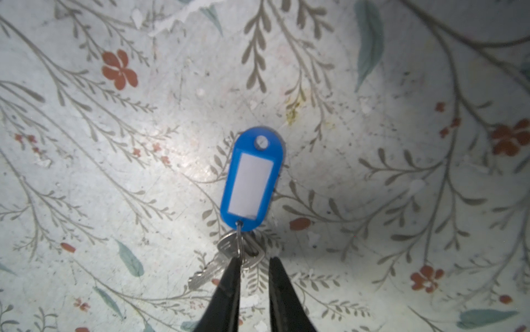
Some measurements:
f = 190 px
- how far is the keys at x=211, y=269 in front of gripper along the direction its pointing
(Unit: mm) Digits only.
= 8
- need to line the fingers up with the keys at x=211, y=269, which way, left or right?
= left
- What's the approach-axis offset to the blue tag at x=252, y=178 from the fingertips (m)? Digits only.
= 0.012
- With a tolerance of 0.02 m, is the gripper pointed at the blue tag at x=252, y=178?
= no
